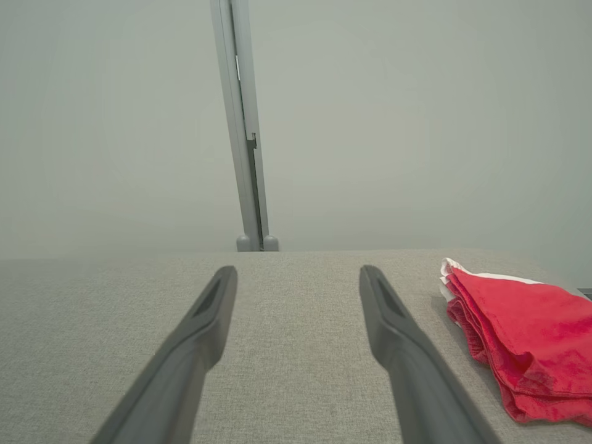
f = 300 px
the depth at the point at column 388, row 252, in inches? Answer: Approx. 19.0 in.
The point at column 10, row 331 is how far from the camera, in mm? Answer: Approx. 323 mm.
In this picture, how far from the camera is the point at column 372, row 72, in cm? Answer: Approx. 64.6 cm.
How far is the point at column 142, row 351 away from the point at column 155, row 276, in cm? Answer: Approx. 15.1 cm.
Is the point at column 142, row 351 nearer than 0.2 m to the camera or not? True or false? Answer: False.
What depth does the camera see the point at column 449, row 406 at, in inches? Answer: Approx. 2.3 in.
